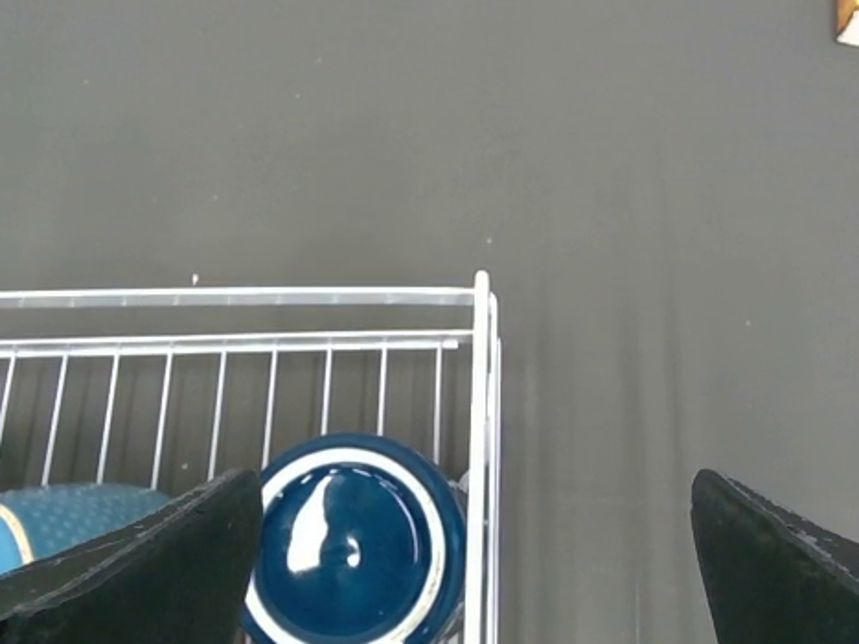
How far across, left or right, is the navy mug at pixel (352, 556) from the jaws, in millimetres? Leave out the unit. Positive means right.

-43

